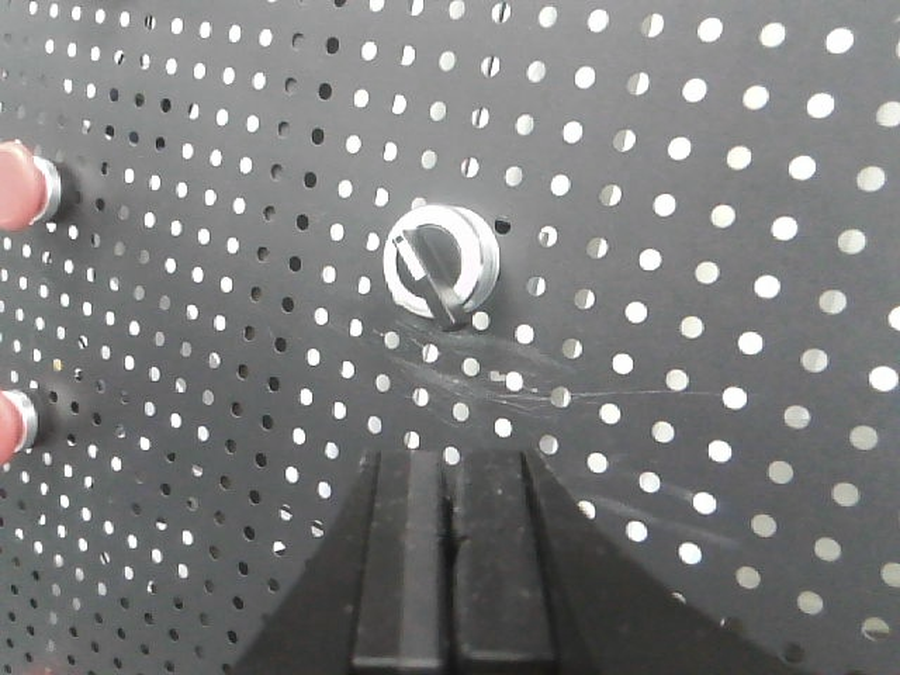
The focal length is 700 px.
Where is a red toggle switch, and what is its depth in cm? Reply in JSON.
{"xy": [30, 179], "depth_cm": 30.9}
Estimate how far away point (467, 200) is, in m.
0.243
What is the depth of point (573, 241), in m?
0.228
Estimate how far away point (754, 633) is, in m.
0.210
